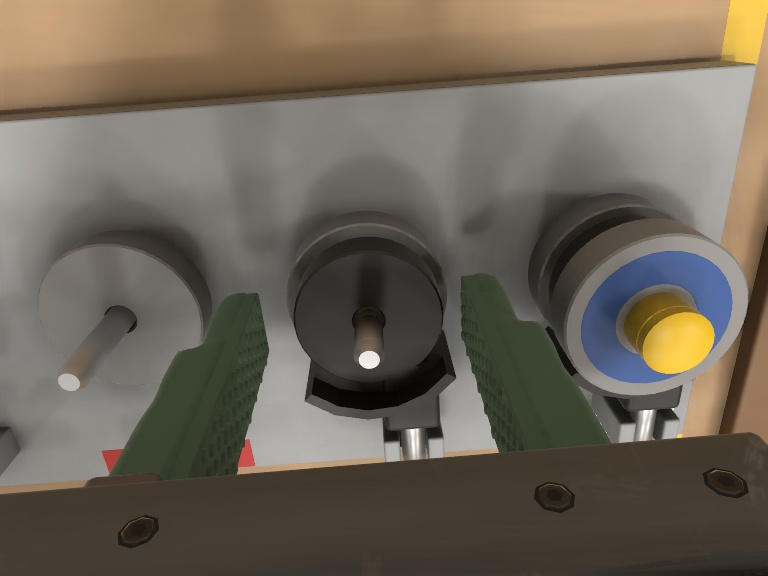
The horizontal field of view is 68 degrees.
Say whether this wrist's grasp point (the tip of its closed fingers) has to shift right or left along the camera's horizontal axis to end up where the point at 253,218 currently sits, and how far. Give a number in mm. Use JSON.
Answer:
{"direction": "left", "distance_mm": 35}

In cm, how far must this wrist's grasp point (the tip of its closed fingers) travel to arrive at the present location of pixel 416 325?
1.6

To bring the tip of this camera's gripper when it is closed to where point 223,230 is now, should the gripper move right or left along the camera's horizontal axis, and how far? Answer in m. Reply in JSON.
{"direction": "left", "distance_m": 0.044}

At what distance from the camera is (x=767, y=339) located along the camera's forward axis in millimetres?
211

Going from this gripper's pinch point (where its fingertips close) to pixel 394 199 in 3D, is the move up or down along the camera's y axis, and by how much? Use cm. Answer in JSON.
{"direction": "up", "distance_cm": 3.5}

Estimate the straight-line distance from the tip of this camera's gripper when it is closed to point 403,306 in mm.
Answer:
12

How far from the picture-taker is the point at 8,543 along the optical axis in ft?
0.224

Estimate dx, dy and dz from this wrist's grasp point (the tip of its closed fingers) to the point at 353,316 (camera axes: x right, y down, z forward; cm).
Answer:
(-0.3, 0.1, 0.1)

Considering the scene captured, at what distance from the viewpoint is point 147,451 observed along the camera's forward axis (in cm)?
10.0

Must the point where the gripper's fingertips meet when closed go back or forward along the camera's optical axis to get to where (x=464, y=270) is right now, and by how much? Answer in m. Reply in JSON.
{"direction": "forward", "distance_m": 0.023}

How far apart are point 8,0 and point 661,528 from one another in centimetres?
20.3

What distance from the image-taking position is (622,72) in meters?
0.165

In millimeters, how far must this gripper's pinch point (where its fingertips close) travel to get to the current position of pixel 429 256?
27

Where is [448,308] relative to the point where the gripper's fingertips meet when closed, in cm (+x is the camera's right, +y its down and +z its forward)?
(2.8, -0.1, 2.9)

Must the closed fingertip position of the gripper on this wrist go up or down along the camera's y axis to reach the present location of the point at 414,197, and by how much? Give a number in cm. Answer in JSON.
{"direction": "up", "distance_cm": 3.6}

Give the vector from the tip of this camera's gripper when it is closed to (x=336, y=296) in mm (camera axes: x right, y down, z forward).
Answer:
(-7, -5, -2)

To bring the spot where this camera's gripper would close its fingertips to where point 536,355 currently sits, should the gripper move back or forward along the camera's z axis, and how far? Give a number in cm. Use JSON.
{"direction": "back", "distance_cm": 4.5}

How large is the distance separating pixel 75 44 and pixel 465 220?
129 millimetres

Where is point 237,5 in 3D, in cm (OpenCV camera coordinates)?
(-4.3, -8.3, 16.5)

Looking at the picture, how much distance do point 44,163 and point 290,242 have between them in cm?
7.5
